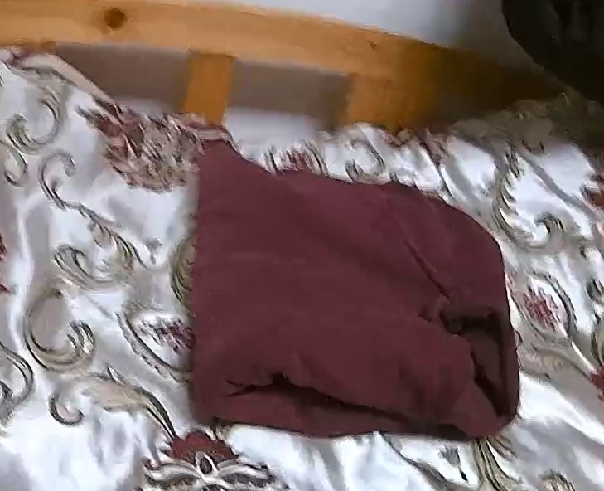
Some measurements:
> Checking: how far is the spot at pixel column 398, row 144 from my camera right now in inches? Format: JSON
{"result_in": 28.0}
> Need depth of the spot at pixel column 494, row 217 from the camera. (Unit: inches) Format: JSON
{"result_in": 24.3}
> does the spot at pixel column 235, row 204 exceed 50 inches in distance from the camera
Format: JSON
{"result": false}
